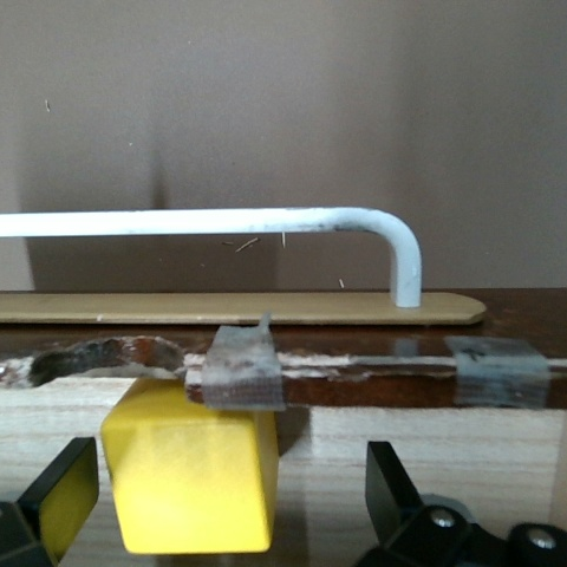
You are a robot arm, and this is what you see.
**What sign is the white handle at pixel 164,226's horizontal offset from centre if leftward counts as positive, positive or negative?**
positive

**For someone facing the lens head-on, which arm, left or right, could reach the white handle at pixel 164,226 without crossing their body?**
right

